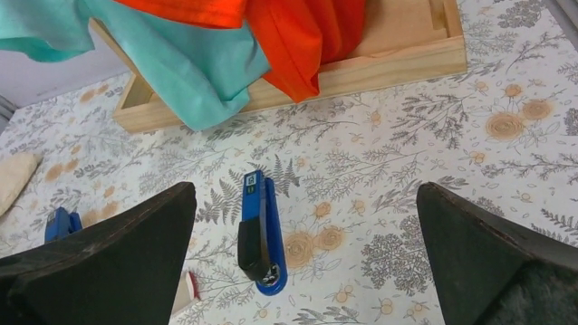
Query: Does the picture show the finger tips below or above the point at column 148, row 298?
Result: In the picture, the finger tips are above the point at column 148, row 298.
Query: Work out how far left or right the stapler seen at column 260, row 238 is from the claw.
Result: 50 millimetres left, approximately.
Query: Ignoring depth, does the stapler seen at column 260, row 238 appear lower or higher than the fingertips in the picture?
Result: The stapler seen at column 260, row 238 is lower in the picture.
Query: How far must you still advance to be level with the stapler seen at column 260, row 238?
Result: Close to 107 millimetres.
